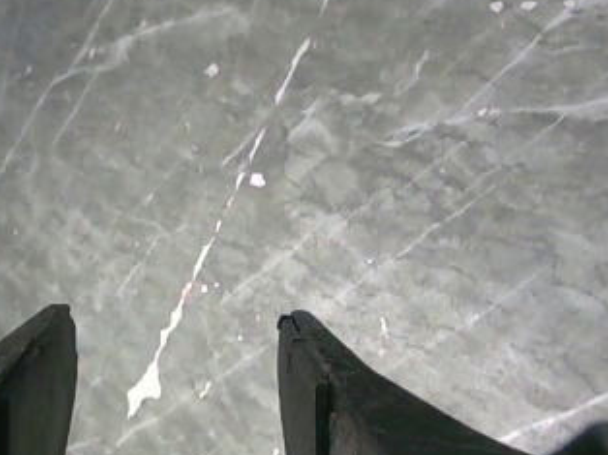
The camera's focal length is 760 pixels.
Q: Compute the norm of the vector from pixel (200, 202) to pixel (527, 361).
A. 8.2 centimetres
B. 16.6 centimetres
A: B.
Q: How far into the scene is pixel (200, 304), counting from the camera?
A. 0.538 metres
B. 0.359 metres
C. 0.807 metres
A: B.
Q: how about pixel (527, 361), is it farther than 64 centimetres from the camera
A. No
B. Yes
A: A.
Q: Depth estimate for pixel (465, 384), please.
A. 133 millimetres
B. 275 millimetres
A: B.
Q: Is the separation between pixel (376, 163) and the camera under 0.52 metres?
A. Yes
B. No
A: A.
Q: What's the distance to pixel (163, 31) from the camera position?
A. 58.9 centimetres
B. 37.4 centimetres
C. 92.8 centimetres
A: B.
